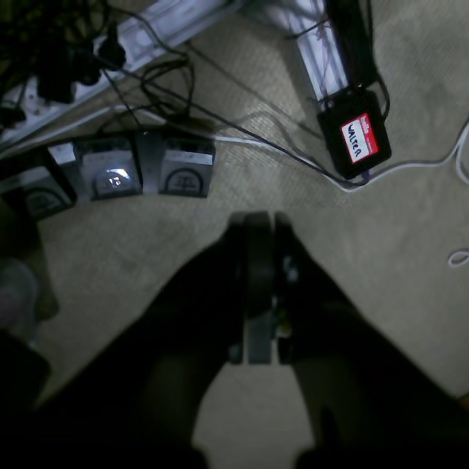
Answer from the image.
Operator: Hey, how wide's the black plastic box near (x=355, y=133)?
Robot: 102 millimeters.
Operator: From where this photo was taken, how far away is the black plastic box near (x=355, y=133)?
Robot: 619 millimeters.
